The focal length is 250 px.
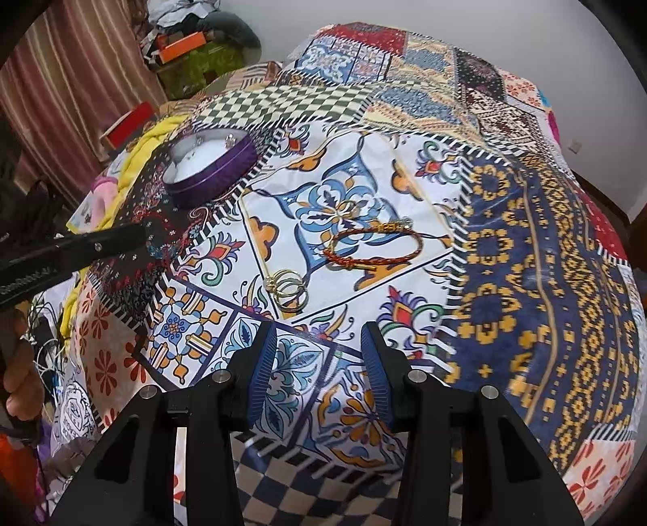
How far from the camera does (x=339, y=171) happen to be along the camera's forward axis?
0.684 feet

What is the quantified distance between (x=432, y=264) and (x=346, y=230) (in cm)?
6.9

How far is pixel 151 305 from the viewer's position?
0.161 meters

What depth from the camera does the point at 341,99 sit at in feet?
0.804

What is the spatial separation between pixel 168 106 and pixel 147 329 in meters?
1.015

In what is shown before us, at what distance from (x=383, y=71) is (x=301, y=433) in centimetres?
66.0

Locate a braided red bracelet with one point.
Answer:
(371, 247)

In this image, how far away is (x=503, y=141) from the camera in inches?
10.26

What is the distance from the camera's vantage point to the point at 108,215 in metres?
0.368

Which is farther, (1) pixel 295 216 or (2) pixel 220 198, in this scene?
(2) pixel 220 198

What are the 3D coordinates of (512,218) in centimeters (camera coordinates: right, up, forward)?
(16.2, 4.0, 15.5)

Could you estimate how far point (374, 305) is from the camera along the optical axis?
154 mm

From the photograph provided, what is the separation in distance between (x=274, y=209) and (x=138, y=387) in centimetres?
17.7

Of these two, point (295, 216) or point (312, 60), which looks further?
point (312, 60)

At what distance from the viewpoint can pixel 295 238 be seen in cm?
18.4

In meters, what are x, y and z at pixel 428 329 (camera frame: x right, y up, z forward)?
(0.068, -0.037, 0.137)

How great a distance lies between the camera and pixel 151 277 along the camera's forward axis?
0.170 meters

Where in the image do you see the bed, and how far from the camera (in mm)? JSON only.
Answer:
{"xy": [526, 251], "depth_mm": 130}

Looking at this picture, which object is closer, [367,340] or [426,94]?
[367,340]
